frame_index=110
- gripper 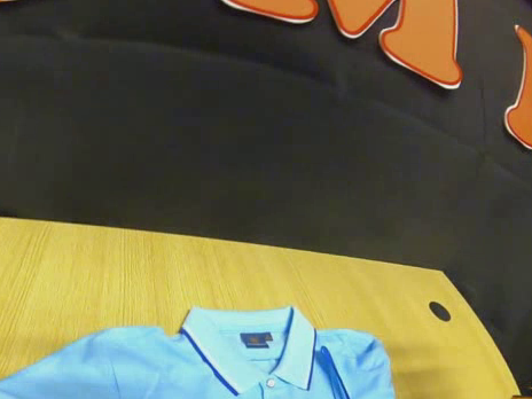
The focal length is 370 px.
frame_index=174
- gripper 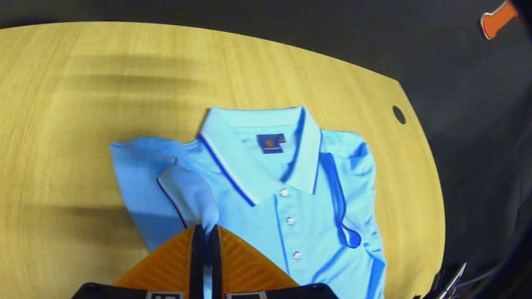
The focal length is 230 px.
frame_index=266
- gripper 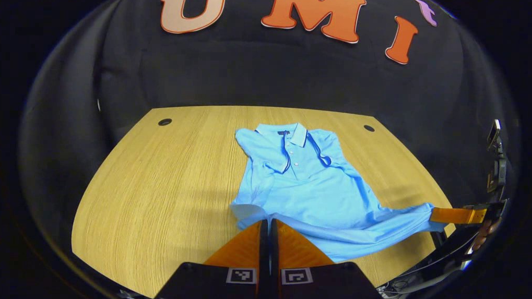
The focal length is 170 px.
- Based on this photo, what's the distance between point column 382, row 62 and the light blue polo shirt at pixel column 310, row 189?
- 0.653 m.
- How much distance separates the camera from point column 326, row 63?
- 0.523 m.
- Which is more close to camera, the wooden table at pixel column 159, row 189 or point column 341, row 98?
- The wooden table at pixel column 159, row 189.
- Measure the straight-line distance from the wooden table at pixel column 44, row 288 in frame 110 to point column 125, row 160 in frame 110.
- 0.213 m.
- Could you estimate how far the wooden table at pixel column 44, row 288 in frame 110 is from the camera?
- 0.343 m.
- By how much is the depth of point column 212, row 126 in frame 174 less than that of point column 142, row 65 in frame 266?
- 0.232 m.
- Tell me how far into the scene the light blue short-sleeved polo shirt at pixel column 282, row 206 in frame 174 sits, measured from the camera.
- 0.251 m.
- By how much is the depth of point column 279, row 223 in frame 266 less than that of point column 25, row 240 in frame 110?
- 0.277 m.
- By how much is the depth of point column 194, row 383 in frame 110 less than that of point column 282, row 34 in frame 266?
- 0.151 m.
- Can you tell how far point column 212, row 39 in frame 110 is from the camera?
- 0.394 m.
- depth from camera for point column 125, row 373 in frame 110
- 0.278 m.
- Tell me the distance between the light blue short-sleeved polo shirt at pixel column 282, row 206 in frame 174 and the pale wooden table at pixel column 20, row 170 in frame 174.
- 0.287 m.
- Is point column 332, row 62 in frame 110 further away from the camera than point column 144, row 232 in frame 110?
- No.
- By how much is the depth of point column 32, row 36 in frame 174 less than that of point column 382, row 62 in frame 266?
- 0.318 m.
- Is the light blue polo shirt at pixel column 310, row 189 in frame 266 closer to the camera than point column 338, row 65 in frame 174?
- Yes.
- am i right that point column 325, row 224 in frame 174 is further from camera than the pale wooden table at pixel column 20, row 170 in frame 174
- Yes.
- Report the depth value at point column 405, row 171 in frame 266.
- 0.412 m.
